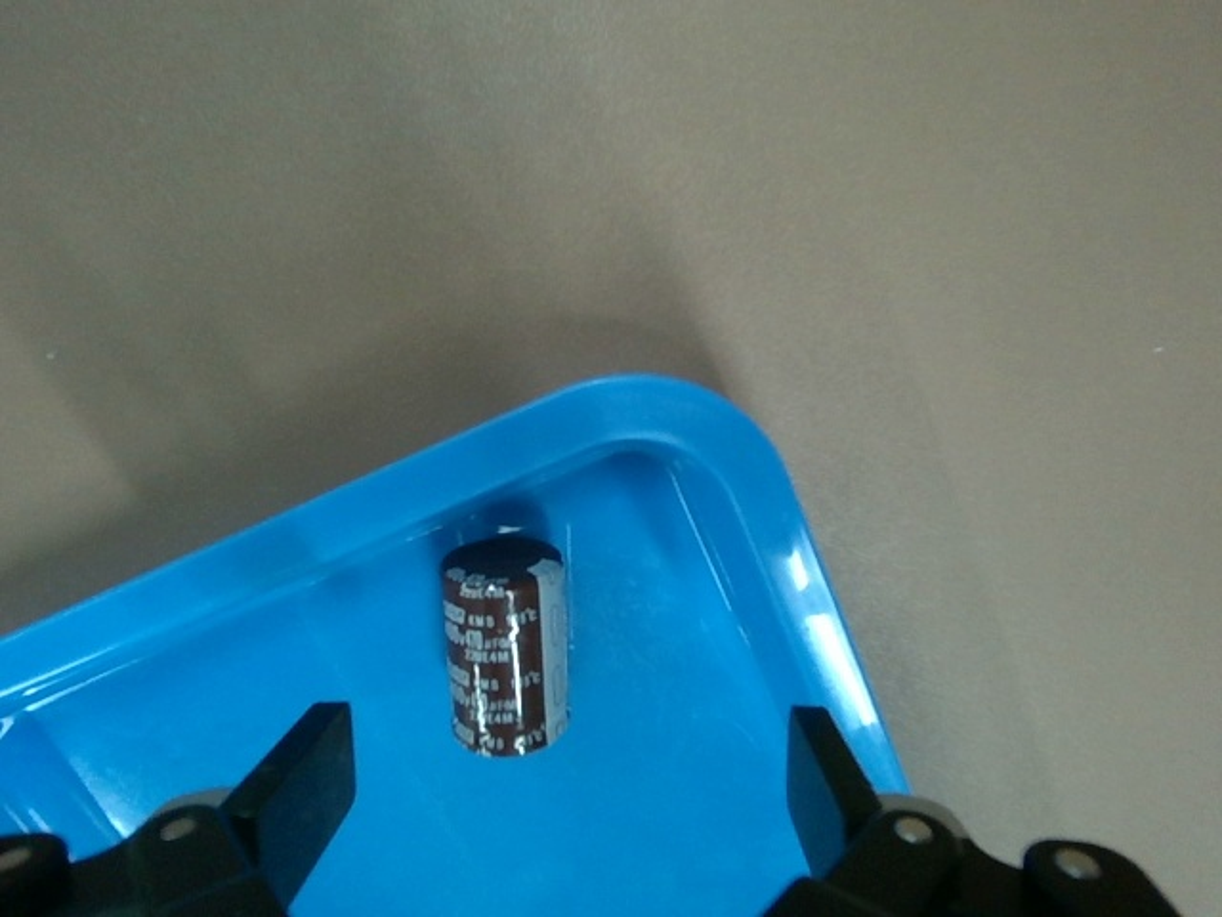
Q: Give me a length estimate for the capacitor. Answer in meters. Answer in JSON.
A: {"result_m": 0.053}
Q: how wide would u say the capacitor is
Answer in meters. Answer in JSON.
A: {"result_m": 0.027}
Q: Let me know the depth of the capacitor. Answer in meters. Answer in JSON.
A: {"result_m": 0.168}
